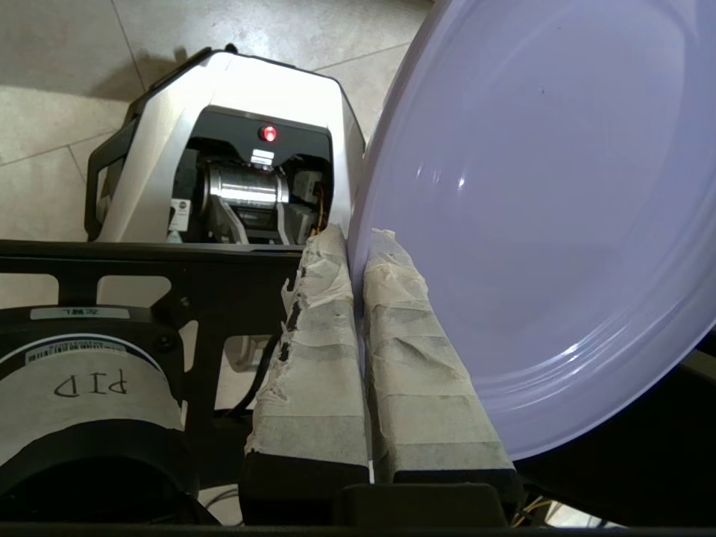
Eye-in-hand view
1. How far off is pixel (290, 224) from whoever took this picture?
approximately 976 mm
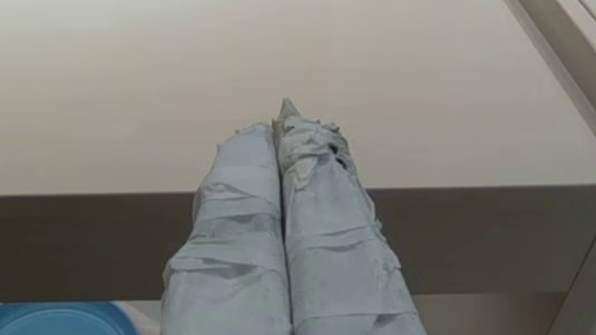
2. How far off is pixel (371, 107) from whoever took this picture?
approximately 427 mm
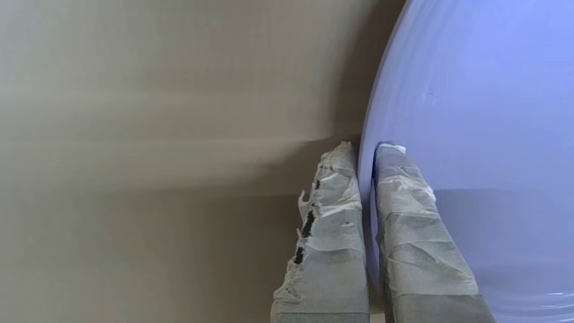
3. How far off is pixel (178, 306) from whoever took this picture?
approximately 157 mm
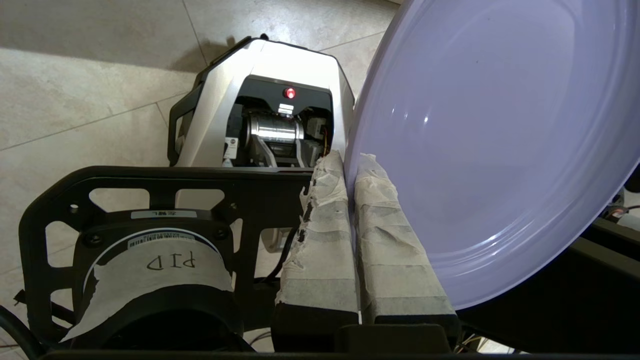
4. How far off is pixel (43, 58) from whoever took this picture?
approximately 823 mm
